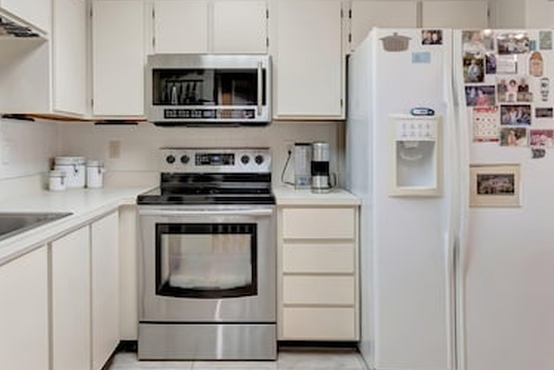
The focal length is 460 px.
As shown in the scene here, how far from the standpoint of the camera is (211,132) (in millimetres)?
3056

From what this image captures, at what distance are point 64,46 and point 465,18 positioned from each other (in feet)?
7.82

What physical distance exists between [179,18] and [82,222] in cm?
147

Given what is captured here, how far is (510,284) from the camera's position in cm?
227

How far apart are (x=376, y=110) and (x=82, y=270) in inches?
59.7

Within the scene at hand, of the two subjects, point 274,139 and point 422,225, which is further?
point 274,139

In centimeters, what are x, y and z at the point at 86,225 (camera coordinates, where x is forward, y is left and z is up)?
(199, 84, -18)

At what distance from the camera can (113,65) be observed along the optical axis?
274cm

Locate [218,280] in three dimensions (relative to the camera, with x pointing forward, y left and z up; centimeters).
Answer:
(253, 32, -52)

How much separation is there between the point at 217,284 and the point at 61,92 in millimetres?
1331

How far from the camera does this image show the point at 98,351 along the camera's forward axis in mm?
2186

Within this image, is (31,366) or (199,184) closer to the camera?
(31,366)

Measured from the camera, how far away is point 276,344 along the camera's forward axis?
254 centimetres

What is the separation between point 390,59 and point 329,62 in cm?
68

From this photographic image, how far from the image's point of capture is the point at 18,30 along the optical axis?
6.64ft

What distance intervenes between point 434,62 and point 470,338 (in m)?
1.33

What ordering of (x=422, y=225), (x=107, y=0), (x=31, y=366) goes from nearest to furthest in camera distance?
(x=31, y=366)
(x=422, y=225)
(x=107, y=0)

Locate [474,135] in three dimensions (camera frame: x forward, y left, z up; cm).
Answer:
(220, -93, 24)

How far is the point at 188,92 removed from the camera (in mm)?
2675

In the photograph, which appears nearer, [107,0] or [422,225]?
[422,225]

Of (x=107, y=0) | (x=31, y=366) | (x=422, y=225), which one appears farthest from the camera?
(x=107, y=0)

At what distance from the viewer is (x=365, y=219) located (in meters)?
2.45

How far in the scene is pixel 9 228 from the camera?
1.88m
